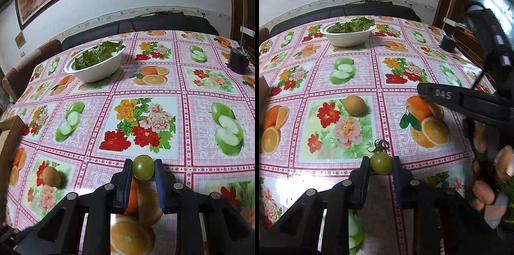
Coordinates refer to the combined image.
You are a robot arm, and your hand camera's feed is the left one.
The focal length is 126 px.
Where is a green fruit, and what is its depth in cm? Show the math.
Position in the image: (143, 169)
Edges: (143, 154), (143, 181)
Size in the image = 181 - 154 = 27 px
Actual size ≈ 2.6 cm
Depth = focal length · actual size / size in the image = 126 · 2.6 / 27 = 12.1 cm
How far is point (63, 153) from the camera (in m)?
0.15
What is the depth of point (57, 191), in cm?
12.1
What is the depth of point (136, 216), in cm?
10.0
